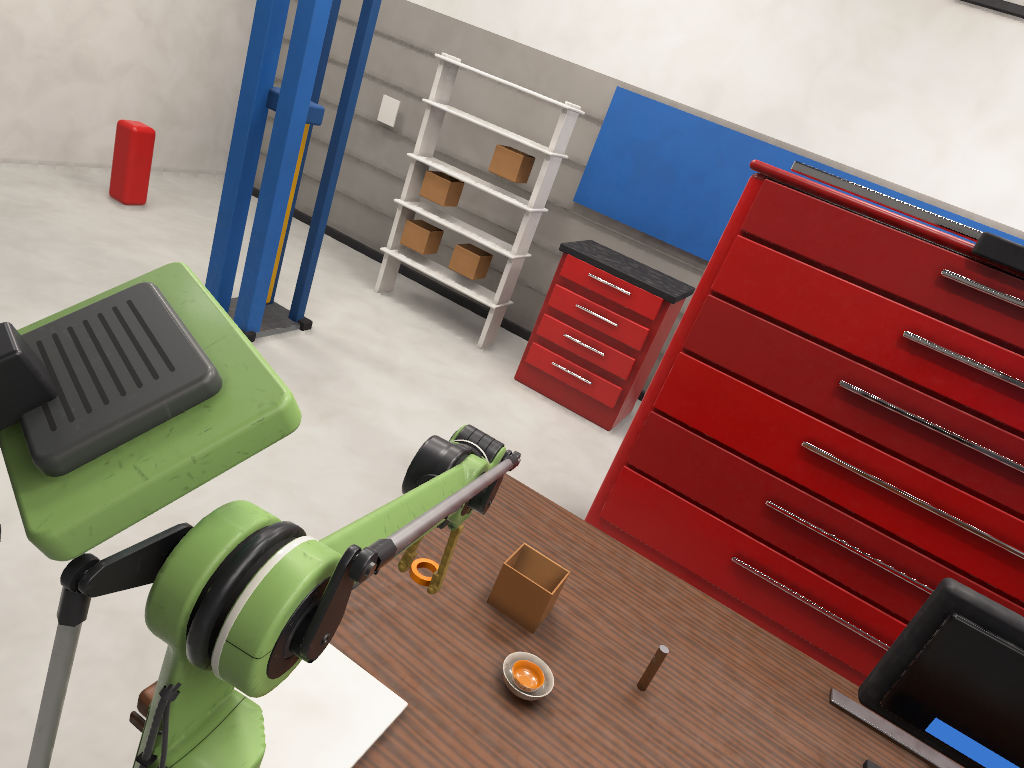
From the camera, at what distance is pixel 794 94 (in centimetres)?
524.2

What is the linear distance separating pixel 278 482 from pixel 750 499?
2233 mm

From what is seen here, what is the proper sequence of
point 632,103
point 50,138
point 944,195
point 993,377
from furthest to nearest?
point 50,138 → point 632,103 → point 944,195 → point 993,377

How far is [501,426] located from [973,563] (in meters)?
2.873

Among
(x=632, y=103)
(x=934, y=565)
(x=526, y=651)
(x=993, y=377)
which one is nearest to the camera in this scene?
(x=526, y=651)

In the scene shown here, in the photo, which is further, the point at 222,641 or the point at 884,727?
the point at 884,727

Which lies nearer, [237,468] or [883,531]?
[883,531]

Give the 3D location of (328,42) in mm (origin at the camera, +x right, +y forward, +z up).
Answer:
(-1180, 4419, 2196)

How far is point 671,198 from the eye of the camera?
226.57 inches

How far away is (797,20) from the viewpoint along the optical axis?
512.7 cm

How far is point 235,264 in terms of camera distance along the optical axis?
181.54 inches

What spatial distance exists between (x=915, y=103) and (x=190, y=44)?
6567mm

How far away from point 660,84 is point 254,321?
3.733 m

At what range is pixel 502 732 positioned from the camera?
140.6 centimetres

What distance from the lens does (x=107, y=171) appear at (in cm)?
667.6

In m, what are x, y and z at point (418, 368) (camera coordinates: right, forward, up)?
(-0.703, 5.167, 0.117)

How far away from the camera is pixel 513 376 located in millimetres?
5671

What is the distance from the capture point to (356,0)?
669.5cm

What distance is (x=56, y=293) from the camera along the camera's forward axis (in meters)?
4.291

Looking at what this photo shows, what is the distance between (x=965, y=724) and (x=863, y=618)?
5.151 ft

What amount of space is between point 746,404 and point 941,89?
11.731ft

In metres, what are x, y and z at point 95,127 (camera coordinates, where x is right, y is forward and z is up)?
(-3.919, 6.467, 2.414)
